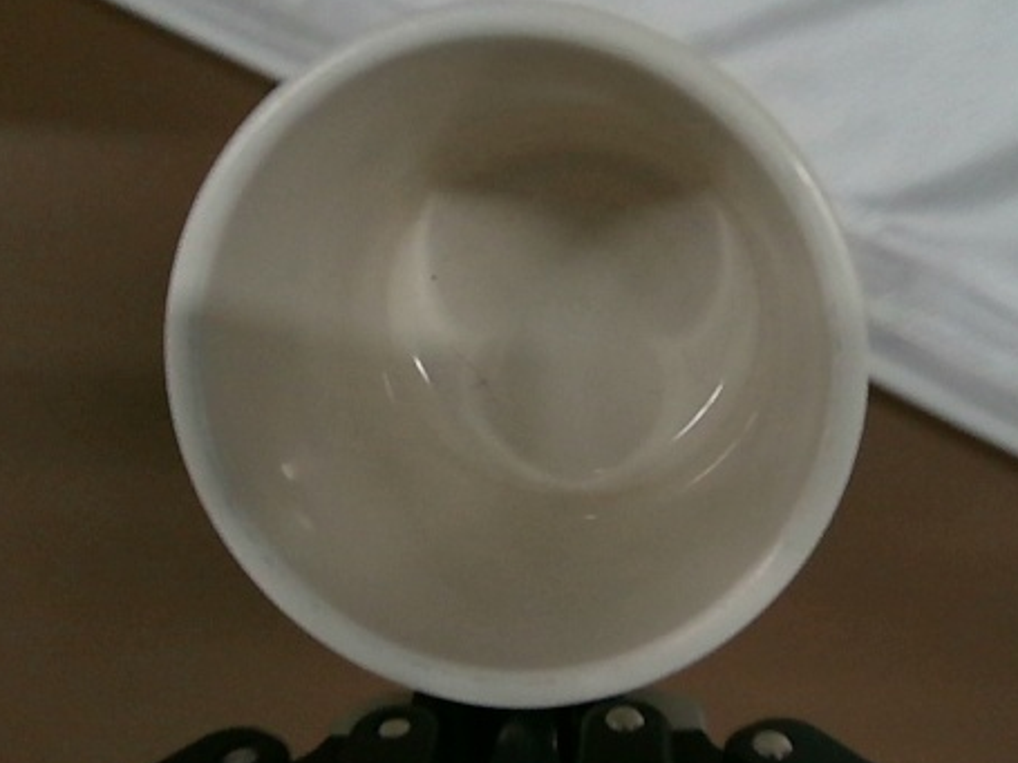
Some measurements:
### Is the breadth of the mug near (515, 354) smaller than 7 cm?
No.

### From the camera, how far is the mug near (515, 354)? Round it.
20 cm from the camera.

